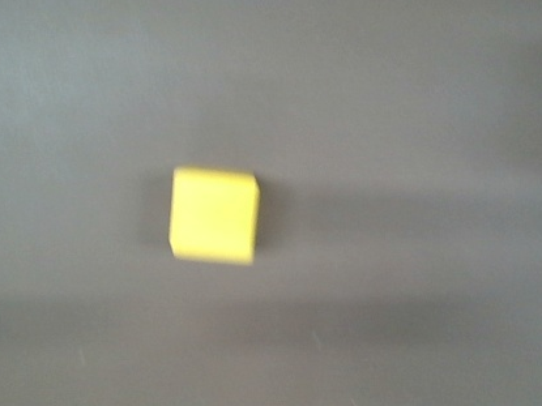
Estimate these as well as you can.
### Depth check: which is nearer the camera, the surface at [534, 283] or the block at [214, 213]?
the block at [214, 213]

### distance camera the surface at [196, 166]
approx. 0.355 metres

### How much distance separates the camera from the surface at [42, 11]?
approx. 0.337 metres

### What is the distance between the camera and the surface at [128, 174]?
approx. 0.353 metres

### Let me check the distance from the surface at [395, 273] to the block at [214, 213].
approx. 0.151 metres

